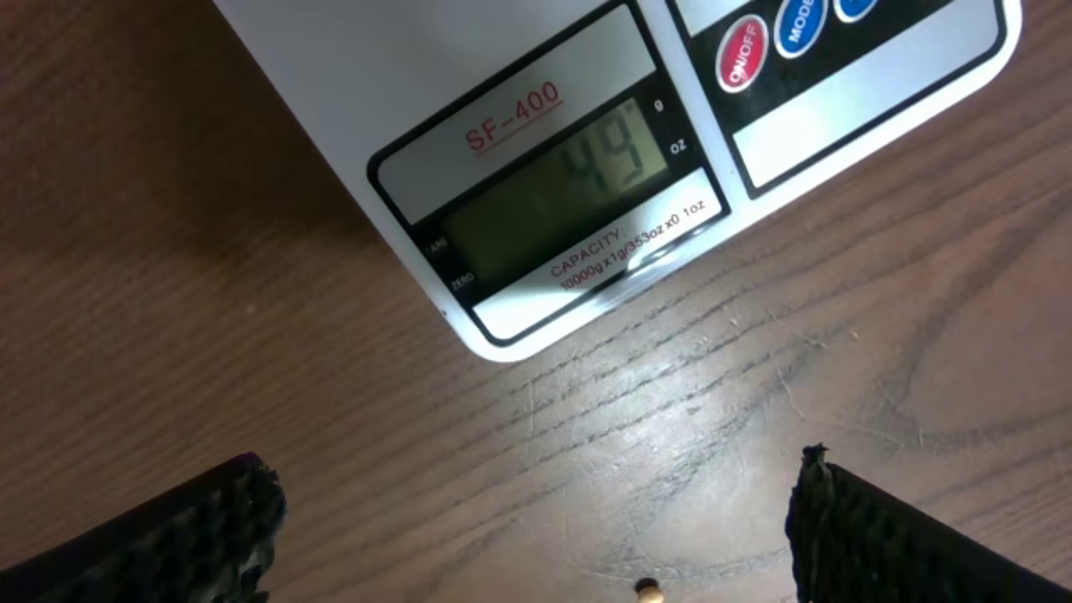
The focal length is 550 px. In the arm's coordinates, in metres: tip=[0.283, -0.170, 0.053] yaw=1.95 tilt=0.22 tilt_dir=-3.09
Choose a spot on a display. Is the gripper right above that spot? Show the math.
Display: pixel (508, 226)
Spot straight below the gripper: (519, 362)
Offset right in the image ≈ -0.004 m
Offset up in the image ≈ 0.041 m
Image right, in the arm's axes = (cos(yaw), sin(yaw)) = (cos(1.95), sin(1.95)) = (-0.370, 0.929)
Image up, in the arm's axes = (-sin(yaw), cos(yaw)) = (-0.929, -0.370)
Move = offset right · image right + offset up · image up = -0.004 · (-0.370, 0.929) + 0.041 · (-0.929, -0.370) = (-0.037, -0.019) m
Target = tip + move = (0.283, -0.170) + (-0.037, -0.019) = (0.246, -0.189) m
Length of the move = √((-0.037)² + (-0.019)²) = 0.042 m
Lined up (within 0.02 m)? 0.042 ≥ 0.02, so no
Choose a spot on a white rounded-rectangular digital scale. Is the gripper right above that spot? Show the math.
White rounded-rectangular digital scale: pixel (560, 139)
Spot straight below the gripper: (519, 362)
Offset right in the image ≈ 0.007 m
Offset up in the image ≈ 0.062 m
Image right, in the arm's axes = (cos(yaw), sin(yaw)) = (cos(1.95), sin(1.95)) = (-0.370, 0.929)
Image up, in the arm's axes = (-sin(yaw), cos(yaw)) = (-0.929, -0.370)
Move = offset right · image right + offset up · image up = 0.007 · (-0.370, 0.929) + 0.062 · (-0.929, -0.370) = (-0.060, -0.016) m
Target = tip + move = (0.283, -0.170) + (-0.060, -0.016) = (0.223, -0.186) m
Length of the move = √((-0.060)² + (-0.016)²) = 0.062 m
Lined up (within 0.02 m)? 0.062 ≥ 0.02, so no
